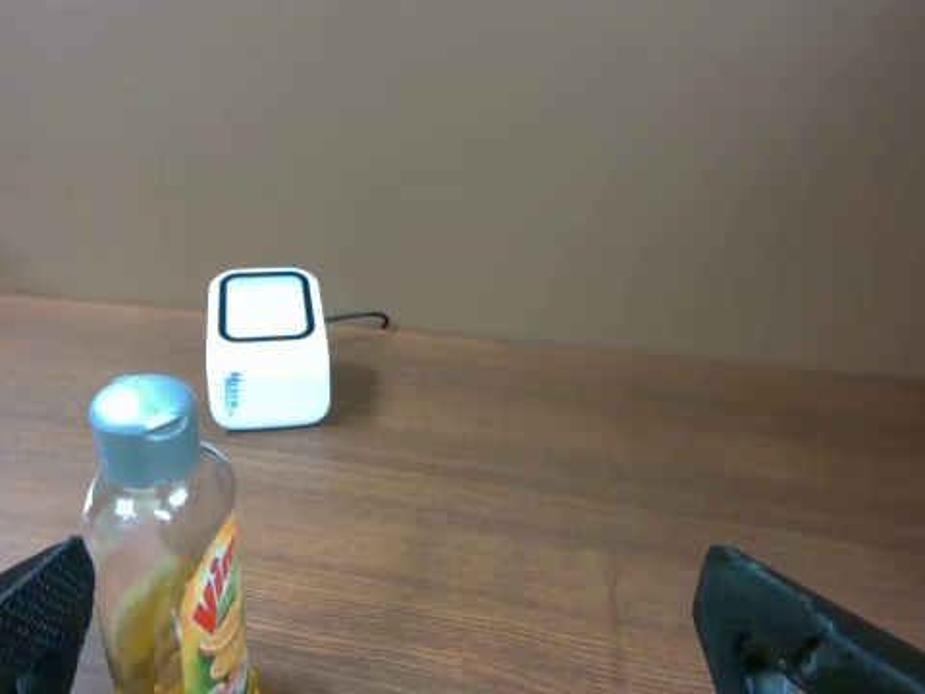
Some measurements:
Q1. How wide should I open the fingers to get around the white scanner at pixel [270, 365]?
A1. About 9 cm.

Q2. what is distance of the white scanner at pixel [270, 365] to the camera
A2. About 45 cm.

